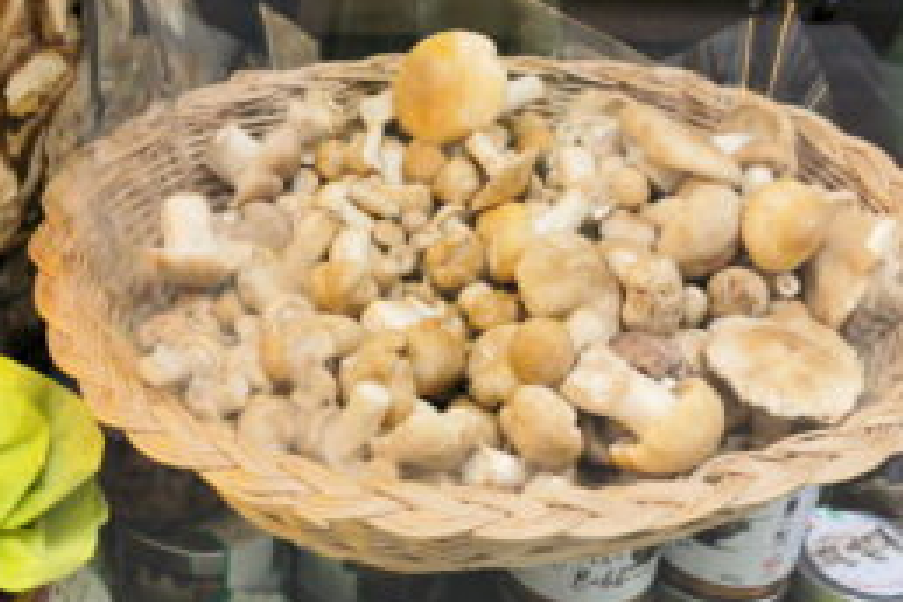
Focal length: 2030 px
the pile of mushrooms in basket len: 29.0 centimeters
